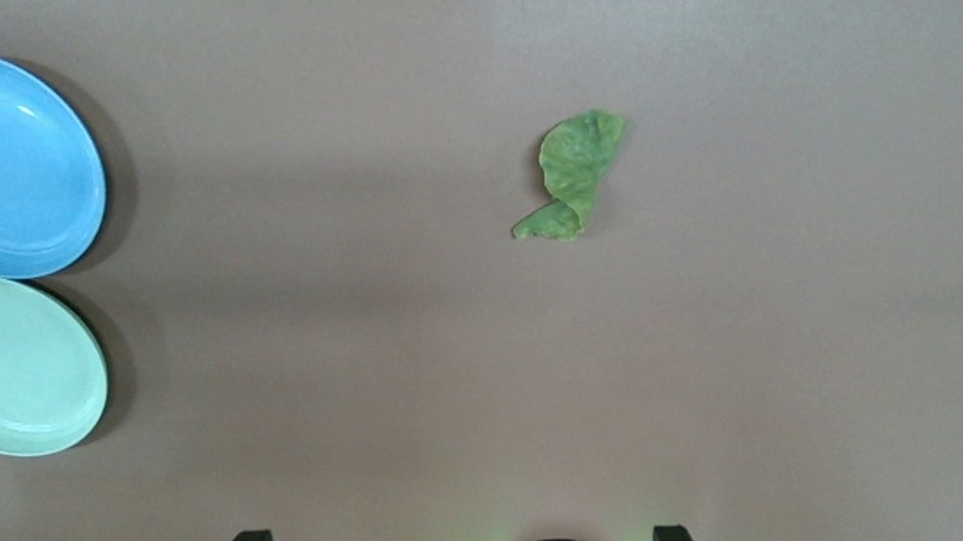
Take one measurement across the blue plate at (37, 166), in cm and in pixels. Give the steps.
Physical size ≈ 17.5 cm
Edge pixels: (39, 82), (39, 276)
Size in pixels = 276 - 82 = 194 px
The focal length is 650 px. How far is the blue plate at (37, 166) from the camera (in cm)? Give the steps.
Depth = focal length × physical size / size in pixels = 650 × 17.5 / 194 = 58.6 cm
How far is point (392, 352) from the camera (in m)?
0.66
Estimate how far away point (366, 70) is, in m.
0.56
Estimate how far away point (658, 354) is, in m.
0.66
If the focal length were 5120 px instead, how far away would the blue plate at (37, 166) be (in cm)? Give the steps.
Depth = focal length × physical size / size in pixels = 5120 × 17.5 / 194 = 461.9 cm
